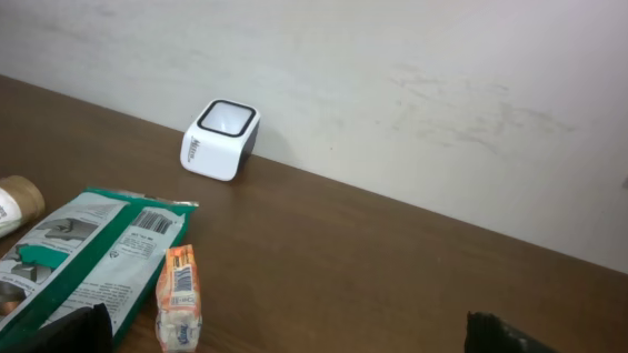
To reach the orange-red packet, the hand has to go left.
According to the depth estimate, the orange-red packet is 26.0 centimeters from the camera.
